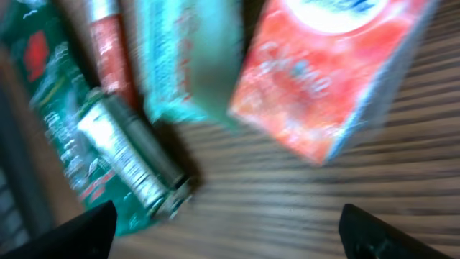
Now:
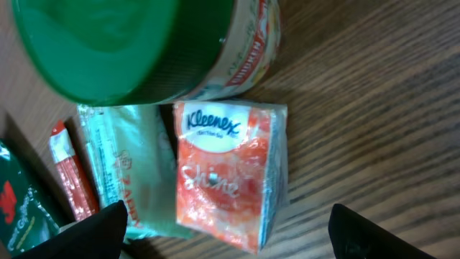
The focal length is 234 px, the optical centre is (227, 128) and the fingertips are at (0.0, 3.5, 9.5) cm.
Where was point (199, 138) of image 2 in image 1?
[303, 7]
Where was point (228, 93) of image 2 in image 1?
out of view
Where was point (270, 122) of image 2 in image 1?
[425, 3]
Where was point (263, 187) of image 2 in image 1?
[365, 92]
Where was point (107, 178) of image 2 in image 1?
[161, 39]
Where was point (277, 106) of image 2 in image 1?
out of view
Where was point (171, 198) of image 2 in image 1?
[231, 81]
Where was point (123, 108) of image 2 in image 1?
out of view
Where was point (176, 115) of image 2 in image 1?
out of view
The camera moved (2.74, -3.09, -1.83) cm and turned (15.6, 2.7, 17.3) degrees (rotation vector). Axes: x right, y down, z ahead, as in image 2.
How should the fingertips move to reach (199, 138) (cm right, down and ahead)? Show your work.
Match in image 1: (303, 7)
Lens distortion: small
With the camera's turn undone = (303, 7) rotated by (-15.6, -2.7, -17.3) degrees = (258, 66)
Parallax in y = 66 - 138 = -72 px
Pixels from centre = 66 - 128 = -62 px
Depth = (focal length · move down - pixels from centre · move ahead) / parallax = (234 · (-3.09) - (-62) · (-1.83)) / (-72) = (-723.06 - 113.46) / (-72) = -836.52 / (-72) = 11.6 cm
Right of the camera = (x - centre x) · depth / focal length = (199 - 227) · 11.6 / 234 = -1.4 cm
Down from the camera = (y - centre y) · depth / focal length = (138 - 128) · 11.6 / 234 = 0.5 cm
From the fingertips = (right, down, depth) - fingertips = (-1.4, 0.5, 11.6) - (0.0, 3.5, 9.5) = (-1.4, -3.0, 2.1) cm
Between the fingers? no
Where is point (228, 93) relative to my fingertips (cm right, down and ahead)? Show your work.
Match in image 1: out of view, so can't triangulate
Estimated depth ≈ 11.2 cm
Right of the camera = (x - centre x) · depth / focal length = (228 - 227) · 11.2 / 234 = 0.0 cm
Down from the camera = (y - centre y) · depth / focal length = (93 - 128) · 11.2 / 234 = -1.7 cm
From the fingertips = (right, down, depth) - fingertips = (0.0, -1.7, 11.2) - (0.0, 3.5, 9.5) = (0.0, -5.2, 1.7) cm
Between the fingers? no
